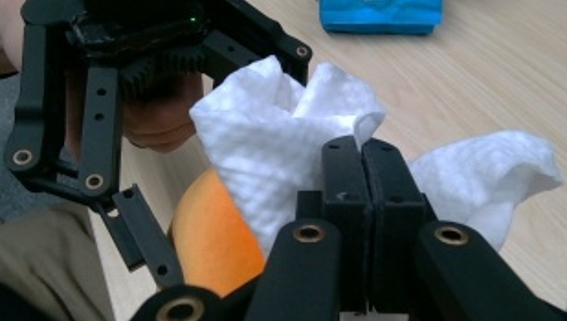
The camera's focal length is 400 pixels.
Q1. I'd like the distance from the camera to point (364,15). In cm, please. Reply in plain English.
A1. Its depth is about 35.3 centimetres.

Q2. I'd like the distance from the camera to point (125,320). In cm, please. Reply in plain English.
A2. Its depth is about 22.9 centimetres.

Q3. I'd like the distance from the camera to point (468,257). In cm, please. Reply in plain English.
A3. Its depth is about 6.1 centimetres.

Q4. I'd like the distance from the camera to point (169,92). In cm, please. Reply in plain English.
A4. Its depth is about 19.2 centimetres.

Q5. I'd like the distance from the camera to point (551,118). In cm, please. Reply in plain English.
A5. Its depth is about 29.4 centimetres.

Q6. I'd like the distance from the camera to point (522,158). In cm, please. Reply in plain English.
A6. Its depth is about 8.4 centimetres.

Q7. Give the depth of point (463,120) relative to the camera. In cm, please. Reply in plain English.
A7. Approximately 30.0 centimetres.

